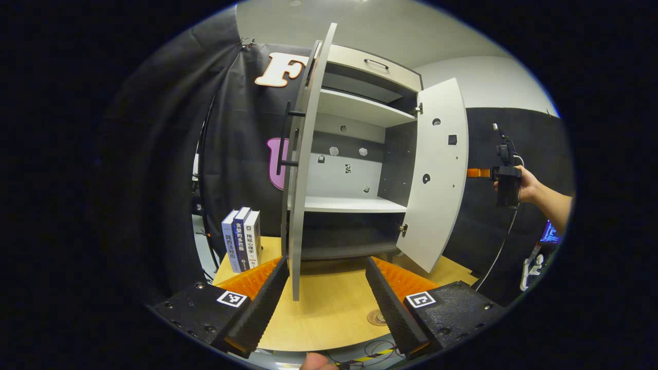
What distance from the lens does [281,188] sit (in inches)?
31.19

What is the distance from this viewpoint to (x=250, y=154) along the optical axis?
708 mm

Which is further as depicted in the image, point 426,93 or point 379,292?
point 426,93

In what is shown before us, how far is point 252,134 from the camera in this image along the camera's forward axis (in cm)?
68.9

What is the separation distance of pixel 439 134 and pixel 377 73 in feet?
1.188

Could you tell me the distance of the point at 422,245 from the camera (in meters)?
0.483

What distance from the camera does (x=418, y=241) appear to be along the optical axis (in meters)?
0.511

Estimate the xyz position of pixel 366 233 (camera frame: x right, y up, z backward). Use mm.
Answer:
(187, -252, -763)

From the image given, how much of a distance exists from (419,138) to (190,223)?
1087mm

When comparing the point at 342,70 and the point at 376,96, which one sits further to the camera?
the point at 376,96

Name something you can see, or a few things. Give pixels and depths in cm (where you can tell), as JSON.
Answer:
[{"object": "cabinet", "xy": [354, 169], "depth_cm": 81.1}, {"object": "worktop", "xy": [329, 314]}]

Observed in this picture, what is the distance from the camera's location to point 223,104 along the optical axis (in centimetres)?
58.7

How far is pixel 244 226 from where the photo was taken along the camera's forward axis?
1.567ft

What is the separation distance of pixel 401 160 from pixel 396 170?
6.1 cm

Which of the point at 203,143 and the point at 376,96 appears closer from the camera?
the point at 203,143

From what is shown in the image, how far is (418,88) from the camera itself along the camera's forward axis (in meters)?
0.528

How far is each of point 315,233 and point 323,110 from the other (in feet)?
2.081

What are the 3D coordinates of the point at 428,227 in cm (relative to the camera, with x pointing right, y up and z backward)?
(34.9, -15.8, -47.8)
